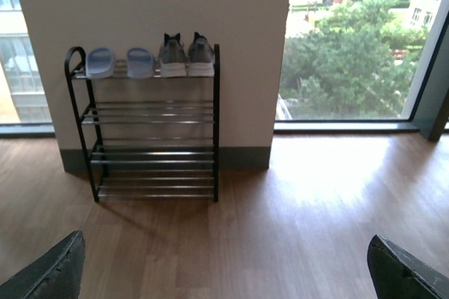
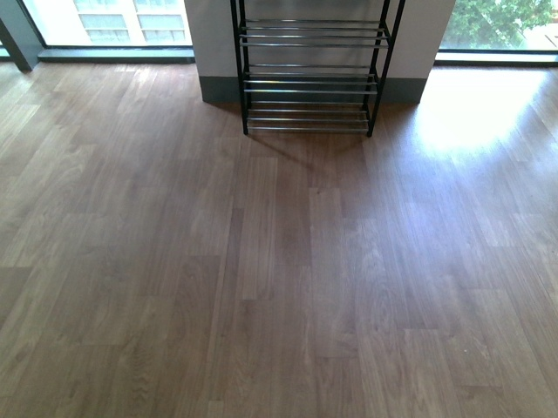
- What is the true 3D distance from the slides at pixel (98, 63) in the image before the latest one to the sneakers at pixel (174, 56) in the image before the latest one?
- 26.7cm
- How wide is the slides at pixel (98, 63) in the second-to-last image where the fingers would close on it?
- 10.2cm
